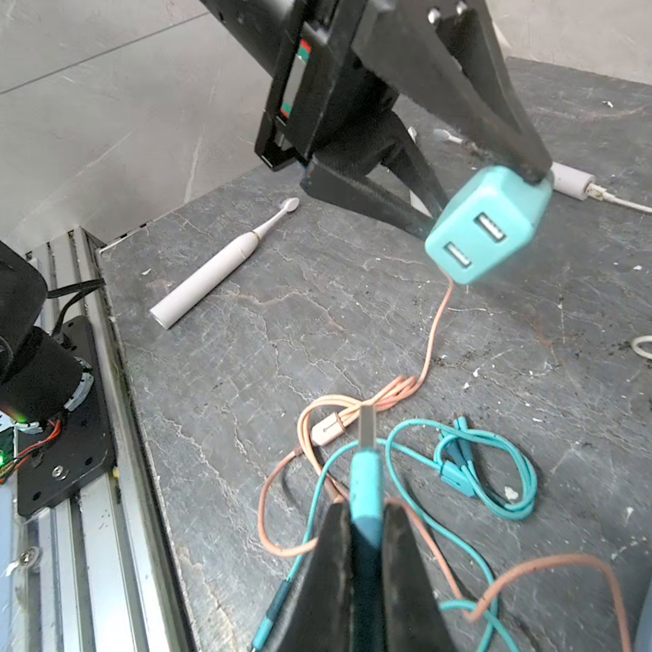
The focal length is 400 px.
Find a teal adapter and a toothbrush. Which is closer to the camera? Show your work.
Teal adapter: at (489, 220), depth ≈ 14.7 cm
Toothbrush: at (236, 252), depth ≈ 44.9 cm
Compare the depths: 14.7 < 44.9
Closer to the camera: teal adapter
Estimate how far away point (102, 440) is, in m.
0.33
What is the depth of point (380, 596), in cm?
6.7
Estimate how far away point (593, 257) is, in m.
0.36
